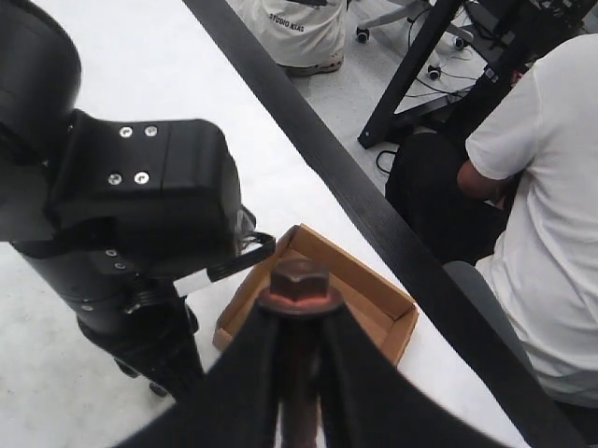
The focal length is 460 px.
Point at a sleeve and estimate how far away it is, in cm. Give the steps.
Position in the image: (501, 147)
Edges: (494, 110), (537, 149)
Size in pixels = sqrt((537 - 494)^2 + (149 - 110)^2) = 58 px
Physical size ≈ 9.1 cm
Distance from the camera = focal length * physical size / size in pixels = 460 * 9.1 / 58 = 72.2 cm
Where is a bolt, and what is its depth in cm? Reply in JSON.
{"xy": [125, 131], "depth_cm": 20.2}
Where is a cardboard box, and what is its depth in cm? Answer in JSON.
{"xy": [385, 312], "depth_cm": 50.5}
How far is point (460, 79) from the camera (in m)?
2.133
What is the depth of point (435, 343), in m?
0.511
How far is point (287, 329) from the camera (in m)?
0.101
